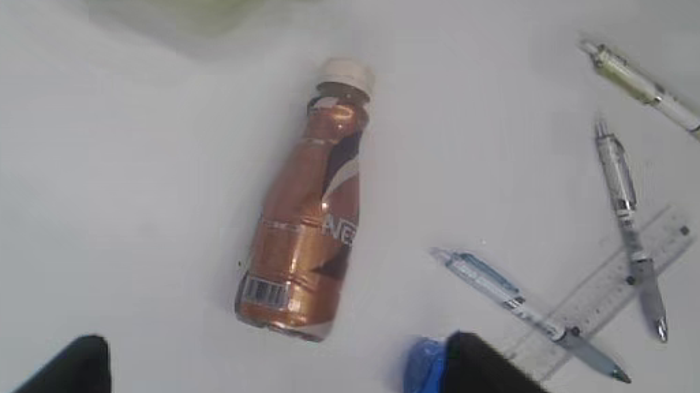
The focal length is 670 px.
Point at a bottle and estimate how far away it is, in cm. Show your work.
Location: (307, 227)
Opposite edges: (279, 330), (353, 62)
Span in the image = sqrt((353 - 279)^2 + (330 - 62)^2) = 278 px
Actual span ≈ 15.9 cm
Depth = focal length * actual span / span in the image = 670 * 15.9 / 278 = 38.3 cm
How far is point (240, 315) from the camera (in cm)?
37.3
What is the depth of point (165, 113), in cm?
41.6
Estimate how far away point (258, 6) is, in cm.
42.9
